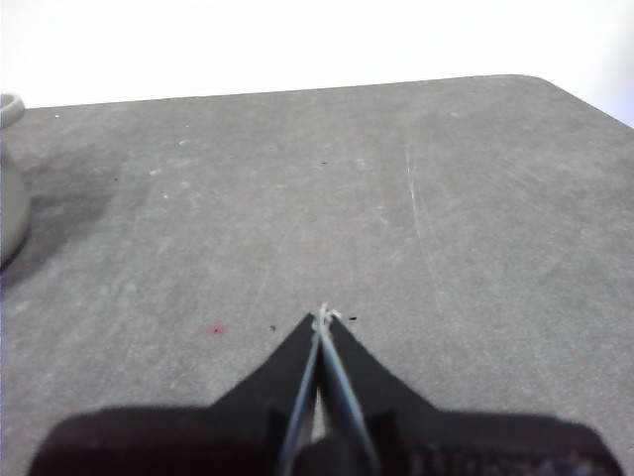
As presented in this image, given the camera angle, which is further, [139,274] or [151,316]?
[139,274]

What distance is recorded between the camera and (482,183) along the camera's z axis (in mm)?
436

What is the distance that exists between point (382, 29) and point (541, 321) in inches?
21.15

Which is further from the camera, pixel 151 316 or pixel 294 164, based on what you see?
pixel 294 164

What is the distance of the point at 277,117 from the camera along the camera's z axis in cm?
61.8

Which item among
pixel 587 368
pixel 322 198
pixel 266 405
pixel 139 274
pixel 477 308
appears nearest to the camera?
pixel 266 405

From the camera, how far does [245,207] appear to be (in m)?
0.416

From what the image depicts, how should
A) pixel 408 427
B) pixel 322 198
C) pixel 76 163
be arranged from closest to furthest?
pixel 408 427, pixel 322 198, pixel 76 163

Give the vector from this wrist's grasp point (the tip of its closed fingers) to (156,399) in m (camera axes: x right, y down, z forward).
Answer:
(-0.093, 0.064, 0.114)

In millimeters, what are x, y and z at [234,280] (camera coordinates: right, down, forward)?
(-67, 32, 331)

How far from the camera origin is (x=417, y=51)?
2.284 ft

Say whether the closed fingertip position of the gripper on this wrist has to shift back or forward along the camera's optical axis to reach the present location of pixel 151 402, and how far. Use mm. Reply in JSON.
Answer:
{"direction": "forward", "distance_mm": 113}

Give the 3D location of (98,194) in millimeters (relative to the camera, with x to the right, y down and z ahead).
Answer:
(-225, -42, 447)

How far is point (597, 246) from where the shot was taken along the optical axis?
346 millimetres

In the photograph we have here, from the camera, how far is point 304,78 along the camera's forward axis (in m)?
0.705

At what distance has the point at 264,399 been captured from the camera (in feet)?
0.267

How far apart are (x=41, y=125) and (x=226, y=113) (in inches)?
10.06

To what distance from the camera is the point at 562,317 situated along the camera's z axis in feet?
0.940

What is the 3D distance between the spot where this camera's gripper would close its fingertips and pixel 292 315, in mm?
168

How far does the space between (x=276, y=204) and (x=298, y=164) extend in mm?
88

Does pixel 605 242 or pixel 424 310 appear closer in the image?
pixel 424 310

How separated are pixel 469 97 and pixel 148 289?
0.528 meters

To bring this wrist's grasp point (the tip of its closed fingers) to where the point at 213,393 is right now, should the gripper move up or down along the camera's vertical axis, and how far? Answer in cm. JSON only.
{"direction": "down", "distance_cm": 6.1}

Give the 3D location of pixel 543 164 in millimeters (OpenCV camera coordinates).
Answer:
(226, -75, 465)

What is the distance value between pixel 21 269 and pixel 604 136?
23.68 inches

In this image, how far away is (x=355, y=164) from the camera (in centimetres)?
48.4

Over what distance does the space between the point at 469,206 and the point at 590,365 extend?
17.9 cm
